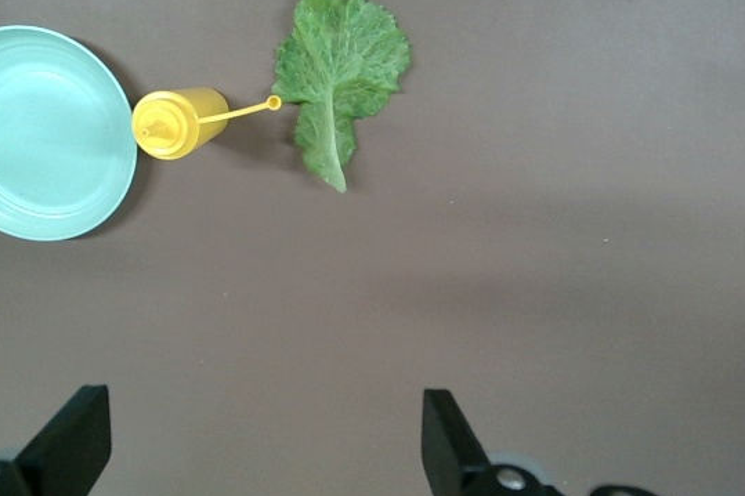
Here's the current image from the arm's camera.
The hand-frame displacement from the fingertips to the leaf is 1.9 inches to the right, 6.1 inches up and 12.8 inches forward.
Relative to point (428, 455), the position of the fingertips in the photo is higher.
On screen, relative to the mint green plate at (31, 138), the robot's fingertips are lower.
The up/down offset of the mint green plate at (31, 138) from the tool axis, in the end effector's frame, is 3.3 inches up.
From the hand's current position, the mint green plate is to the left.
